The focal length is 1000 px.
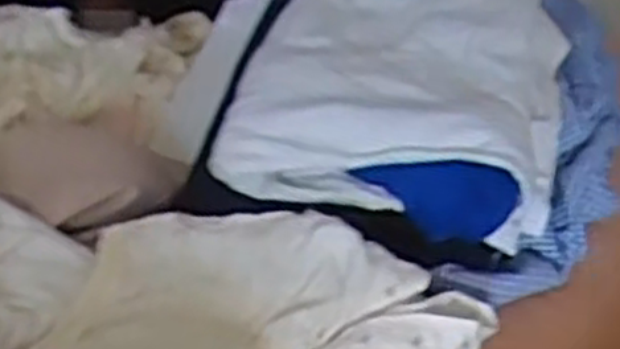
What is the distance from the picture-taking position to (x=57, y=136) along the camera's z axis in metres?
0.61

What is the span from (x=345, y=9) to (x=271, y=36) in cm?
6.2

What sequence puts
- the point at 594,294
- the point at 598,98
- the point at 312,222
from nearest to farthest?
the point at 312,222
the point at 594,294
the point at 598,98

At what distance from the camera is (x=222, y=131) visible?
542 millimetres

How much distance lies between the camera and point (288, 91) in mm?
557

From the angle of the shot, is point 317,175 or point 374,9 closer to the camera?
point 317,175

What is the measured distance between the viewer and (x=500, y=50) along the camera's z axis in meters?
0.60

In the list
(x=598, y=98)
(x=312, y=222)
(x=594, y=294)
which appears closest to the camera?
(x=312, y=222)

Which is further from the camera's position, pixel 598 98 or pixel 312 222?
pixel 598 98

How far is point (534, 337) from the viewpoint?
1.667ft

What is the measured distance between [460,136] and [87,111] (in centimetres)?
31.8

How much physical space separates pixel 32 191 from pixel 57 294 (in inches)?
2.57

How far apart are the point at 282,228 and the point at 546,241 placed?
14.6cm

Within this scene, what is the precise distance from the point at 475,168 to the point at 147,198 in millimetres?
188

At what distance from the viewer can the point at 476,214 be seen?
503 mm

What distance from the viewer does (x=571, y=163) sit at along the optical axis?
1.907ft

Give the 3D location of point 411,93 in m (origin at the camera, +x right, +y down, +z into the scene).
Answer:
(0.056, -0.044, 0.551)

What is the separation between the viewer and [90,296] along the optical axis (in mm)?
521

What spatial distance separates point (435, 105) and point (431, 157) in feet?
0.13

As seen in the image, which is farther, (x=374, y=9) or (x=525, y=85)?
(x=374, y=9)

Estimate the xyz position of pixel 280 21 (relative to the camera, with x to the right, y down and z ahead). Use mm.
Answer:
(-17, -95, 640)

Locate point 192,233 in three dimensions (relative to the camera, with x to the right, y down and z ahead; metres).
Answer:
(-0.060, 0.030, 0.523)

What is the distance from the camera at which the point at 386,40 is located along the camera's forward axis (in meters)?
0.61
